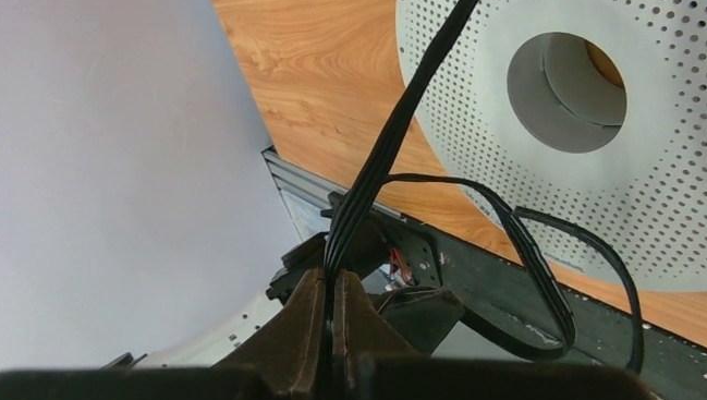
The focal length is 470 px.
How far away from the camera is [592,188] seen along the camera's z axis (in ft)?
0.70

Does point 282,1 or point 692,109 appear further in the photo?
point 282,1

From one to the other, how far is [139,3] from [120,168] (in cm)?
22.9

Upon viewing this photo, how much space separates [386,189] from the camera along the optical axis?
520 mm

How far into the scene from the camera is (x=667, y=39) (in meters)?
0.16

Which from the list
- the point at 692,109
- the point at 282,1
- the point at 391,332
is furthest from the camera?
the point at 282,1

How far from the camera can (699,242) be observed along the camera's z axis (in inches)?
7.38

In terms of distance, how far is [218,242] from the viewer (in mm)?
790

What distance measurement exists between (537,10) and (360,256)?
0.38 meters

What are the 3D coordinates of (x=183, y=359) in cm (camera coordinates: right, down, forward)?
(-18.9, 17.7, 50.2)

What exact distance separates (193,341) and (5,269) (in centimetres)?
32.5

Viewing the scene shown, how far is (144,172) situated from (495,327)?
1.750 feet

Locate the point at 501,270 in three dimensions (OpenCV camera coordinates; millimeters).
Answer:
(131, 64, 421)

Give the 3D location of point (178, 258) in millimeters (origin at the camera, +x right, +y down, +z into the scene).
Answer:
(-291, 98, 757)

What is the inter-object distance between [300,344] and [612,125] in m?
0.19

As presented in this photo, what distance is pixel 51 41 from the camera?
579mm

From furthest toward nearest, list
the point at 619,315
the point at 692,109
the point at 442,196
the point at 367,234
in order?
1. the point at 367,234
2. the point at 442,196
3. the point at 619,315
4. the point at 692,109

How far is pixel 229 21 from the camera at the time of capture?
1.997ft

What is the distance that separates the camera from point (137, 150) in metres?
0.68

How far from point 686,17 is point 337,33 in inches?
12.49

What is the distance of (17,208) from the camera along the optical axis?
1.989 feet

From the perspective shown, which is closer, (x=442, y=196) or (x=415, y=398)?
(x=415, y=398)

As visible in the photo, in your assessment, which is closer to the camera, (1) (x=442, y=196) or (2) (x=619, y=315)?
(2) (x=619, y=315)
